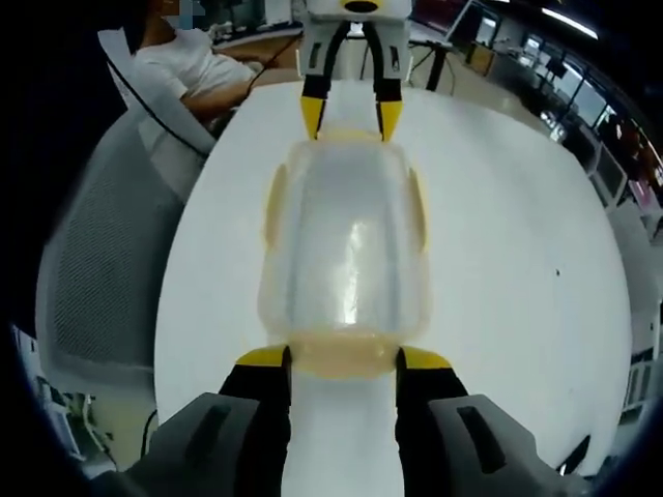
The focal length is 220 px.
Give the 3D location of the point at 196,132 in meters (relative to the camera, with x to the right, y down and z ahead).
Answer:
(-0.245, -0.206, 0.273)

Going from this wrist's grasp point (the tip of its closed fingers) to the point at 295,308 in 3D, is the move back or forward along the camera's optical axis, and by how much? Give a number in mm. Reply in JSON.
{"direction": "forward", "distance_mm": 58}

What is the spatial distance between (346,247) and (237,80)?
818 millimetres

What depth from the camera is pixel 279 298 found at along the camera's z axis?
195 mm

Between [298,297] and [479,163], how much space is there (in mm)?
359

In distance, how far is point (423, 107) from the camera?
0.373 meters

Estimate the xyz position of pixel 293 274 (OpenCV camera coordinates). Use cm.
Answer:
(-4.2, 2.0, 19.6)

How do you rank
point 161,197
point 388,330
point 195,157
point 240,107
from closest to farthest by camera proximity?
point 388,330
point 161,197
point 195,157
point 240,107

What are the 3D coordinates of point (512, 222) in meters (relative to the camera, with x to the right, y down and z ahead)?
(0.261, -0.046, 0.255)

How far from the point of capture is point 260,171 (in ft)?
0.922

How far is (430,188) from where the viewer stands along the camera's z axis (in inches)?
10.65

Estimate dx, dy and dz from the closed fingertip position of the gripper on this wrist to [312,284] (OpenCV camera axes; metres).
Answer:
(-0.035, -0.028, 0.061)

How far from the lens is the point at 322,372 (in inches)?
4.60

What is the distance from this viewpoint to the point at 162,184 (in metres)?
0.241

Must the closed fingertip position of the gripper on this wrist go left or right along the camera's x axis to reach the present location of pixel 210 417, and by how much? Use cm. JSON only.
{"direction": "left", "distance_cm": 5.1}

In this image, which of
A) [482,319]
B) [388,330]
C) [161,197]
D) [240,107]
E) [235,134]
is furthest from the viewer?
[240,107]

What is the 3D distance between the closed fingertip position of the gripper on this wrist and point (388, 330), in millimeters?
60

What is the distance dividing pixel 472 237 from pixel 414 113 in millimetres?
284

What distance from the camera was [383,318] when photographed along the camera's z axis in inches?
7.04

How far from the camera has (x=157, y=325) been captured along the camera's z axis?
19.1 centimetres

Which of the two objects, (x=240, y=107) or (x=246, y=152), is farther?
(x=240, y=107)

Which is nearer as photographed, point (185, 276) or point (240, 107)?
point (185, 276)

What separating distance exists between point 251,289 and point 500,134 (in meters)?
0.596

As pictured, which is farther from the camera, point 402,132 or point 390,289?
point 402,132

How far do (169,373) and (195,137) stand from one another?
1.167 feet

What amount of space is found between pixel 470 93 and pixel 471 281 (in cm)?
321.9

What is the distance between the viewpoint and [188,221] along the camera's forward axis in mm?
249
